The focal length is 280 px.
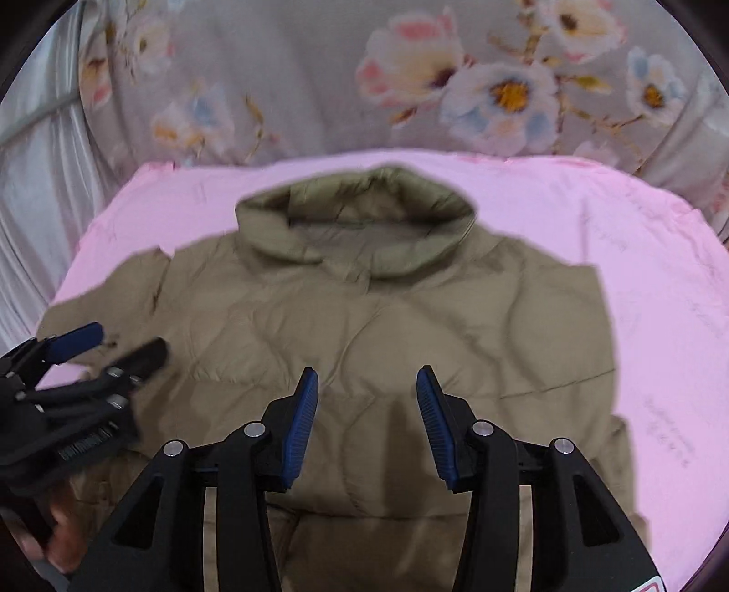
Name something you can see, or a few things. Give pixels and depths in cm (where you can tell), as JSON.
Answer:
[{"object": "pink sheet", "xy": [661, 283]}, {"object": "tan quilted jacket", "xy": [387, 319], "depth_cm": 19.3}, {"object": "grey floral cloth", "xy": [319, 82], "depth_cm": 37.0}]

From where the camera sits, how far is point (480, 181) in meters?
0.376

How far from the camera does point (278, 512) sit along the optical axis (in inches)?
4.60

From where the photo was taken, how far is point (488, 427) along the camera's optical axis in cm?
7.4

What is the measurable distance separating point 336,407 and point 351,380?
0.065ft

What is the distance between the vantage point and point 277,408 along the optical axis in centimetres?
9.0

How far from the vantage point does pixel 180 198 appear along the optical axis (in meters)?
0.433

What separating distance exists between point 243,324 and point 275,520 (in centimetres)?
15.1

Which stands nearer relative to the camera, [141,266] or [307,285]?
[307,285]

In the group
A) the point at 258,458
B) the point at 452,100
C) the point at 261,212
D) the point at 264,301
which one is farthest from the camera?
the point at 452,100

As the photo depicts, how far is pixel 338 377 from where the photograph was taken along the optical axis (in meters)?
0.173

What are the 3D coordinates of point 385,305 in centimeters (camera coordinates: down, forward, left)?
(-0.2, 20.3, -1.3)

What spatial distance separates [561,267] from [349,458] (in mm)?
245

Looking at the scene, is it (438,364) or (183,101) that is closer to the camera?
(438,364)

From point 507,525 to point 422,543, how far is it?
8.7 centimetres

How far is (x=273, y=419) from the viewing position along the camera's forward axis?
8.4 centimetres

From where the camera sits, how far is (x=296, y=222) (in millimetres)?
325

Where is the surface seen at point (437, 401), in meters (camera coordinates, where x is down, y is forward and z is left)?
(0.032, 0.090, -0.024)
